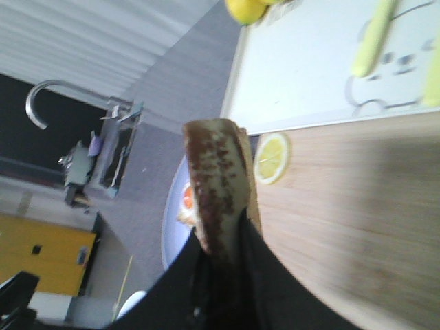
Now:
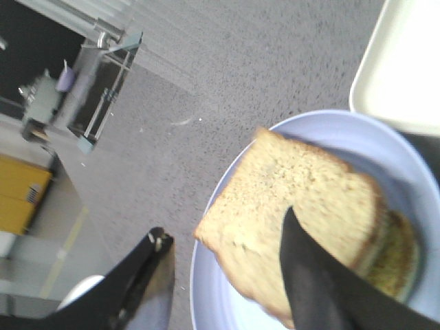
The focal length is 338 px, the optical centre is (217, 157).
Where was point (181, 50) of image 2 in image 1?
[163, 110]
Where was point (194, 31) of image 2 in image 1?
[169, 96]
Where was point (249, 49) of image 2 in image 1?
[193, 104]
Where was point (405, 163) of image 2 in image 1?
hidden
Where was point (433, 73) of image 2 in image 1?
[247, 108]
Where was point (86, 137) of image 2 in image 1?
[113, 186]
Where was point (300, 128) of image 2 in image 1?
hidden
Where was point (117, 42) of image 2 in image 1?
[128, 111]
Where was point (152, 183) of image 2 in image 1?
[152, 201]
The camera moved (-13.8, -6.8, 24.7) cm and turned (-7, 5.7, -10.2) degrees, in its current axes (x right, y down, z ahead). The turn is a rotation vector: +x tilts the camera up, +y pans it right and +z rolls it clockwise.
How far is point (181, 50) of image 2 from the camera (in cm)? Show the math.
Match in image 1: (163, 110)
Lens distortion: small
Corrected for the turn = (163, 110) rotated by (7, -5.7, 10.2) degrees = (140, 53)
Shift in x = 140 - 181 = -41 px
Pixels from centre = 140 - 217 = -77 px
Depth = (focal length × move right - pixels from centre × move ahead) / shift = (338 × (-13.8) - (-77) × 24.7) / (-41) = (-4664.4 - (-1901.9)) / (-41) = -2762.5 / (-41) = 67.4 cm
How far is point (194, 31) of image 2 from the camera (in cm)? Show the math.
Match in image 1: (169, 96)
Lens distortion: small
Corrected for the turn = (169, 96) rotated by (7, -5.7, 10.2) degrees = (148, 40)
Shift in x = 148 - 194 = -46 px
Pixels from centre = 148 - 217 = -69 px
Depth = (focal length × move right - pixels from centre × move ahead) / shift = (338 × (-13.8) - (-69) × 24.7) / (-46) = (-4664.4 - (-1704.3)) / (-46) = -2960.1 / (-46) = 64.3 cm
